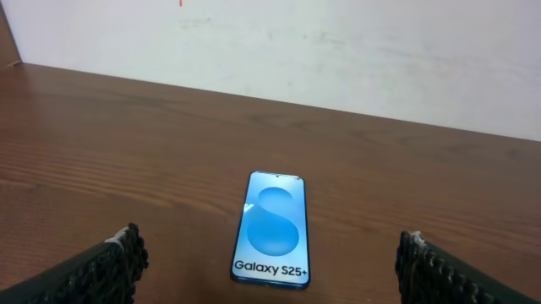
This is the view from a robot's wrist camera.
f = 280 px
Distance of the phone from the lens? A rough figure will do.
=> about 267 mm
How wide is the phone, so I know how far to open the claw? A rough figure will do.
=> about 74 mm
